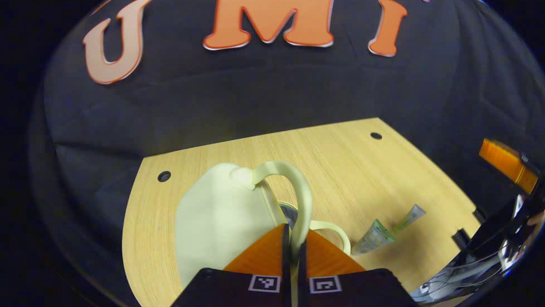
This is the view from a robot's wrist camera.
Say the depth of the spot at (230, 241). I'd estimate 12.9 centimeters.
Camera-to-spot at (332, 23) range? Somewhere near 38.9 centimeters.
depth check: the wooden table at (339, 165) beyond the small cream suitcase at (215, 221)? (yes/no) Yes
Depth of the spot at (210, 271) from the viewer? Roughly 6.5 centimeters from the viewpoint.
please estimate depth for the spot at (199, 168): Close to 61.8 centimeters.
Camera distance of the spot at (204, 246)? Roughly 13.2 centimeters.
